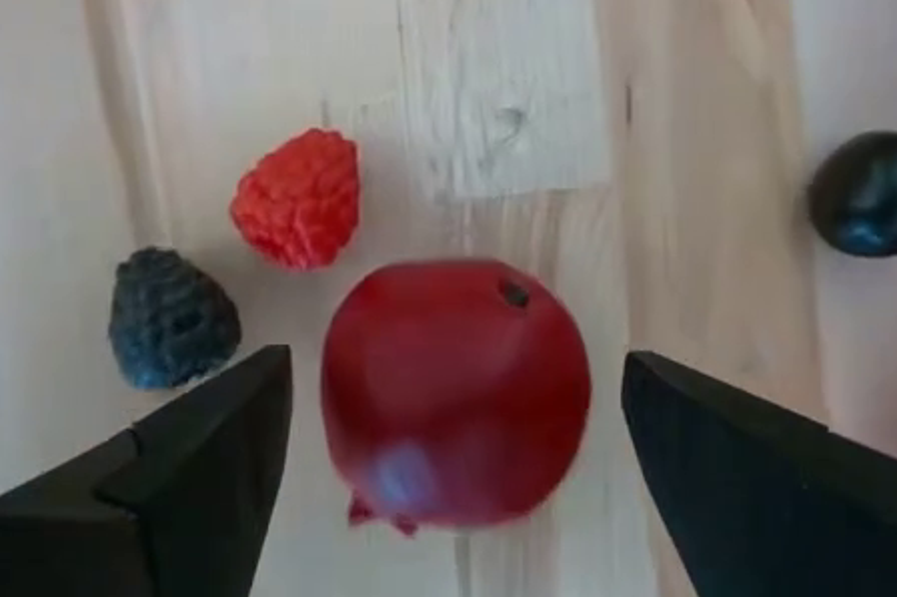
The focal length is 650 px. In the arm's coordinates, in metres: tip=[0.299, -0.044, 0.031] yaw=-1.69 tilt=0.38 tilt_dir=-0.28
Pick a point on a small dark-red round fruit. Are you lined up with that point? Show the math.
Small dark-red round fruit: pixel (455, 393)
Going straight down, the gripper lands at: (461, 375)
Error right in the image ≈ -0.003 m
Error up in the image ≈ 0.000 m
Image right, in the arm's axes = (cos(yaw), sin(yaw)) = (cos(-1.69), sin(-1.69)) = (-0.119, -0.993)
Image up, in the arm's axes = (-sin(yaw), cos(yaw)) = (0.993, -0.119)
Move = error right · image right + error up · image up = -0.003 · (-0.119, -0.993) + 0.000 · (0.993, -0.119) = (0.000, 0.003) m
New position = tip + move = (0.299, -0.044) + (0.000, 0.003) = (0.299, -0.041) m
Length of the move = √(0.000² + 0.003²) = 0.003 m
Lined up (within 0.02 m)? 0.003 < 0.02, so yes
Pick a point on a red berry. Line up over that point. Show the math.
Red berry: pixel (297, 197)
Going straight down, the gripper lands at: (461, 375)
Error right in the image ≈ -0.028 m
Error up in the image ≈ 0.032 m
Image right, in the arm's axes = (cos(yaw), sin(yaw)) = (cos(-1.69), sin(-1.69)) = (-0.119, -0.993)
Image up, in the arm's axes = (-sin(yaw), cos(yaw)) = (0.993, -0.119)
Move = error right · image right + error up · image up = -0.028 · (-0.119, -0.993) + 0.032 · (0.993, -0.119) = (0.035, 0.024) m
New position = tip + move = (0.299, -0.044) + (0.035, 0.024) = (0.334, -0.020) m
Length of the move = √(0.035² + 0.024²) = 0.042 m
Already lined up (within 0.02 m)? 0.042 ≥ 0.02, so no
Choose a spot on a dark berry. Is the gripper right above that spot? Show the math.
Dark berry: pixel (173, 315)
Going straight down, the gripper lands at: (461, 375)
Error right in the image ≈ -0.051 m
Error up in the image ≈ 0.010 m
Image right, in the arm's axes = (cos(yaw), sin(yaw)) = (cos(-1.69), sin(-1.69)) = (-0.119, -0.993)
Image up, in the arm's axes = (-sin(yaw), cos(yaw)) = (0.993, -0.119)
Move = error right · image right + error up · image up = -0.051 · (-0.119, -0.993) + 0.010 · (0.993, -0.119) = (0.016, 0.049) m
New position = tip + move = (0.299, -0.044) + (0.016, 0.049) = (0.315, 0.005) m
Length of the move = √(0.016² + 0.049²) = 0.052 m
Lined up (within 0.02 m)? 0.052 ≥ 0.02, so no
